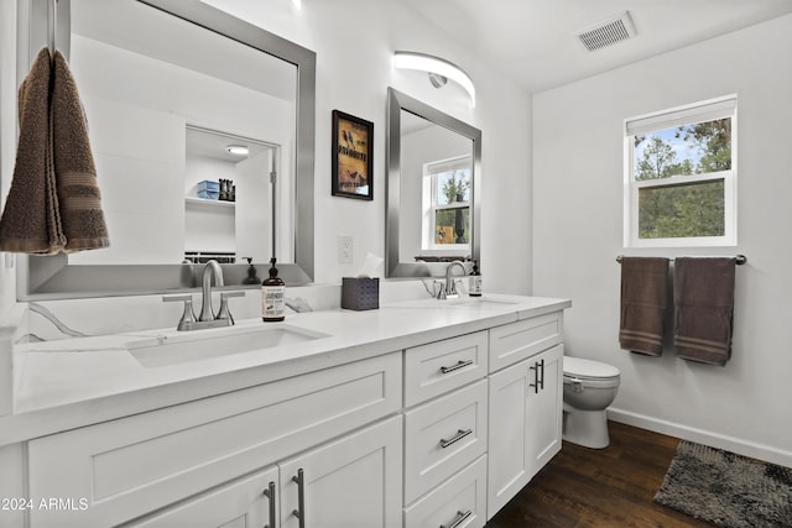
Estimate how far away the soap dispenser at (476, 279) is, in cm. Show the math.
Edges: (475, 261), (475, 297)
True size ≈ 19.6 cm
Size in pixels = 297 - 261 = 36 px
Focal length ≈ 390 px
Depth = focal length × true size / size in pixels = 390 × 19.6 / 36 = 212.3 cm
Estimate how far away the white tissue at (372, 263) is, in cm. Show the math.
Edges: (374, 253), (362, 277)
True size ≈ 10.9 cm
Size in pixels = √((374 - 362)² + (277 - 253)²) = 27 px
Depth = focal length × true size / size in pixels = 390 × 10.9 / 27 = 157.4 cm
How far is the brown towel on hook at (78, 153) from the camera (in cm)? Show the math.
Edges: (61, 54), (87, 250)
True size ≈ 32.2 cm
Size in pixels = √((87 - 61)² + (250 - 54)²) = 198 px
Depth = focal length × true size / size in pixels = 390 × 32.2 / 198 = 63.4 cm
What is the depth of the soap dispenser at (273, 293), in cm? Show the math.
Edges: (273, 257), (273, 322)
True size ≈ 20.3 cm
Size in pixels = 322 - 257 = 65 px
Depth = focal length × true size / size in pixels = 390 × 20.3 / 65 = 121.8 cm
